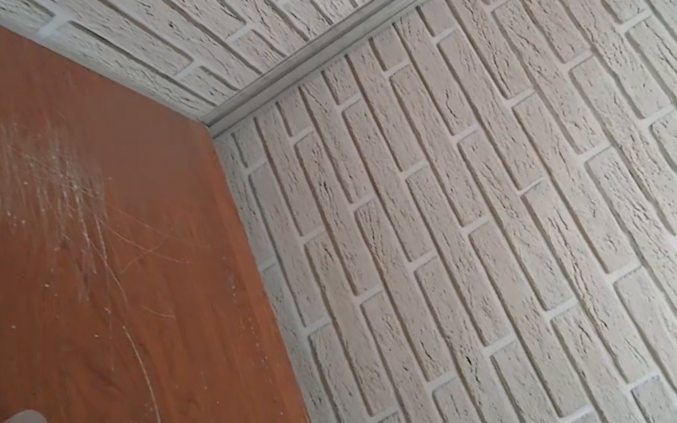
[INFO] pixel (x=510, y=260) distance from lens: 67.0 cm.
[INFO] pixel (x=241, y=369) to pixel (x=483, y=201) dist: 36.5 cm.
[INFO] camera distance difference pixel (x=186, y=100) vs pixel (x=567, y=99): 19.3 cm.
